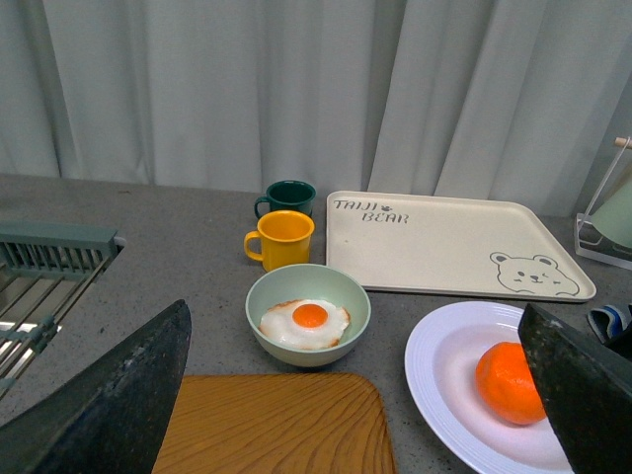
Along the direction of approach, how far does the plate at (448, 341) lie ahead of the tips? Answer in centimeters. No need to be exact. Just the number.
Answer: 24
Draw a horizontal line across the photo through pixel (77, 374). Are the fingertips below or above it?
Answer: above
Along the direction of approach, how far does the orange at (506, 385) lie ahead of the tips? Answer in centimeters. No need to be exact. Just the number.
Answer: 17
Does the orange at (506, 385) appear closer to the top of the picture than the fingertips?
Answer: no
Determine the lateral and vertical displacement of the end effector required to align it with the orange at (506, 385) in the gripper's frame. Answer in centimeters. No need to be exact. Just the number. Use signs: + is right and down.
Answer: 17, 23
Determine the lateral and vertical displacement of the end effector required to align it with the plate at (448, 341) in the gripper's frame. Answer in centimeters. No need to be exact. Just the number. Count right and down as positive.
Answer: 14, 25
